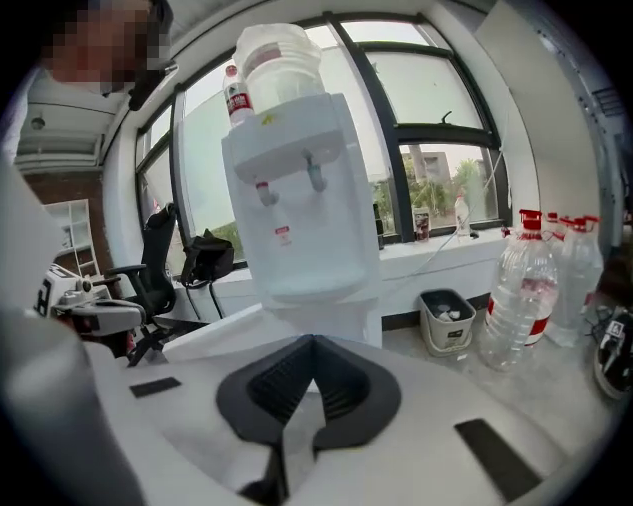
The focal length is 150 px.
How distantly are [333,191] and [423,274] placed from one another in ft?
1.86

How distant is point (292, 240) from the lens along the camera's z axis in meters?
0.33

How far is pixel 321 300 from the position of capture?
30.4cm

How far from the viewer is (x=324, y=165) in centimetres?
27.7

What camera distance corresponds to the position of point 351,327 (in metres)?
0.37

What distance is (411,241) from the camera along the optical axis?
795 mm

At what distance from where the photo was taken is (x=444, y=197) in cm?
80.5

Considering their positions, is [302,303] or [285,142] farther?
[302,303]

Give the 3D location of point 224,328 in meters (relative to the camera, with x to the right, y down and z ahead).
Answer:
(-0.220, 0.179, 0.307)

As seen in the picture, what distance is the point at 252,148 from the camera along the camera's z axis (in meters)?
0.26

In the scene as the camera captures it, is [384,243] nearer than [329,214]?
No

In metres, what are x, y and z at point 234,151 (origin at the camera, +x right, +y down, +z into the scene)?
(-0.176, -0.221, 0.272)

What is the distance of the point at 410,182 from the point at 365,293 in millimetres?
893

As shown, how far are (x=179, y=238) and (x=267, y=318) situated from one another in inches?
56.53

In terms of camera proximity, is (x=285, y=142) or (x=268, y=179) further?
(x=268, y=179)

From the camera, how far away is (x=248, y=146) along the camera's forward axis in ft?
0.87

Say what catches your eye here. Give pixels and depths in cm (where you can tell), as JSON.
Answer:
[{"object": "small grey waste bin", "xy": [443, 318], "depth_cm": 44.0}, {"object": "tall white water dispenser", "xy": [301, 219]}, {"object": "inverted clear plastic jug", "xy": [278, 57]}]

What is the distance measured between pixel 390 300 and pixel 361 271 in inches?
17.93
